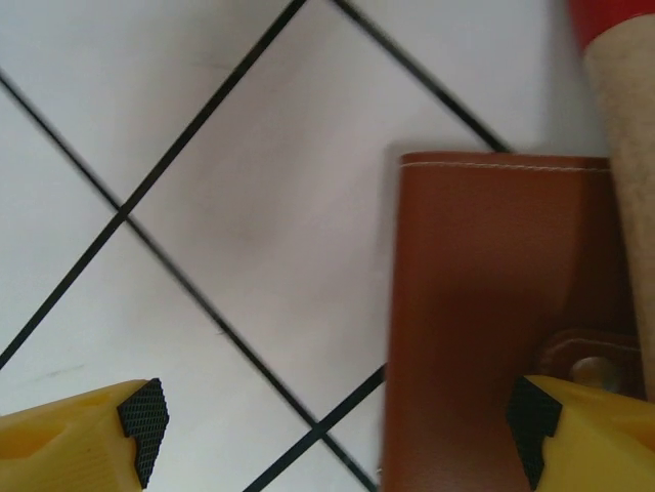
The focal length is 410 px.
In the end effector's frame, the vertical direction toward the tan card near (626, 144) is up.
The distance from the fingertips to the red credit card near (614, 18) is 11.3 centimetres.
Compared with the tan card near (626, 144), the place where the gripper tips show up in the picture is lower.
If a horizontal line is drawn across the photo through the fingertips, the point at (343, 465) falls below it.
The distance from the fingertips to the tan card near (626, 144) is 9.0 centimetres.
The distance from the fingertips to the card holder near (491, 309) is 5.0 centimetres.
